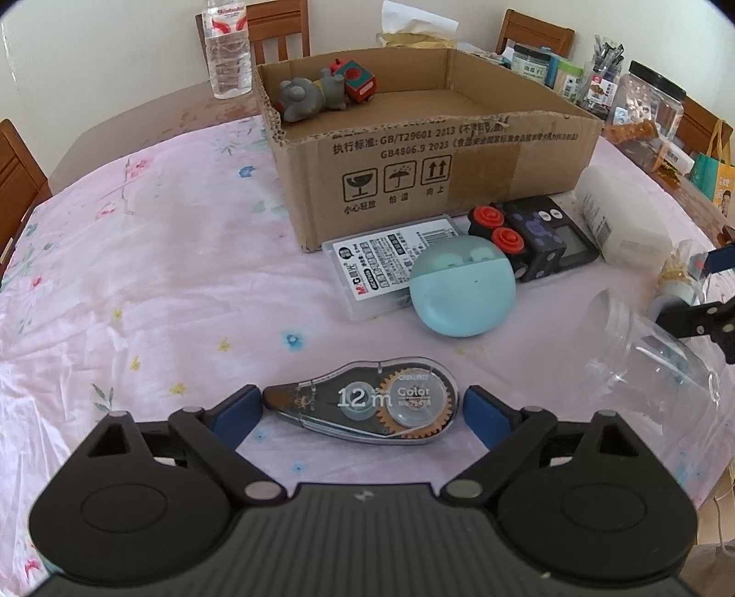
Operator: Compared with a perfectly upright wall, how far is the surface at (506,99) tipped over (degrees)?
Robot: 2°.
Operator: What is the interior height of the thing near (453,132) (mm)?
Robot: 63 millimeters.
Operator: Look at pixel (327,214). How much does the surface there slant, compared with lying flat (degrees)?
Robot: 90°.
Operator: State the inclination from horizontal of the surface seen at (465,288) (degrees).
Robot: 33°.
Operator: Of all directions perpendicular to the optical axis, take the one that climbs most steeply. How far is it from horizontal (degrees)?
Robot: 38°.
